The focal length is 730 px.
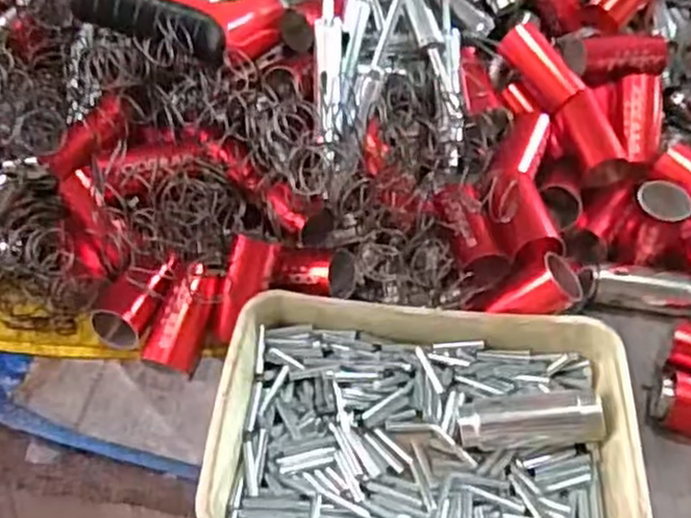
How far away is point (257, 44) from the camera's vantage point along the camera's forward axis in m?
0.461

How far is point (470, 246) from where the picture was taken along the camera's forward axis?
16.57 inches

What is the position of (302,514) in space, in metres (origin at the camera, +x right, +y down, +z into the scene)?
(-0.021, 0.123, 0.355)

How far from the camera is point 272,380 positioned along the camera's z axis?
15.65 inches

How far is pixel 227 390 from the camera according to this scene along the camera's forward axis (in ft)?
1.211

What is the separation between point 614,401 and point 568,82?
8.77 inches

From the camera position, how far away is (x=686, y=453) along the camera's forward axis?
1.292 ft

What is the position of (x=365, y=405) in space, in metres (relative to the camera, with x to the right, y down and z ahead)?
(0.010, 0.079, 0.398)

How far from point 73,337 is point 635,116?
1.247 ft

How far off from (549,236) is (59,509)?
30.0 centimetres

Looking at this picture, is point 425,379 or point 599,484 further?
point 425,379

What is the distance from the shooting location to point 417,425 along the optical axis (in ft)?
1.289

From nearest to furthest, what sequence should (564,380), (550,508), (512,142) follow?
(550,508) < (564,380) < (512,142)

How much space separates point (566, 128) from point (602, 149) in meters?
0.031

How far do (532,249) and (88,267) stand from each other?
0.871 feet

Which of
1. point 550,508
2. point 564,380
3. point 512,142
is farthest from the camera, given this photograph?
point 512,142

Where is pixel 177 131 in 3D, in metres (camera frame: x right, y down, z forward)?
(-0.109, -0.083, 0.467)

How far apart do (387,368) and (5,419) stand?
20.9cm

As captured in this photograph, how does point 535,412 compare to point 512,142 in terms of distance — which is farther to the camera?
point 512,142

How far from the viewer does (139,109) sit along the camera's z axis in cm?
45.7

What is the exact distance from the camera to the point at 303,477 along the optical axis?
1.206 feet

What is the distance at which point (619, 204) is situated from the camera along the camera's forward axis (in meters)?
0.475

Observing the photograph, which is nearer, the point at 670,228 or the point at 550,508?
the point at 550,508
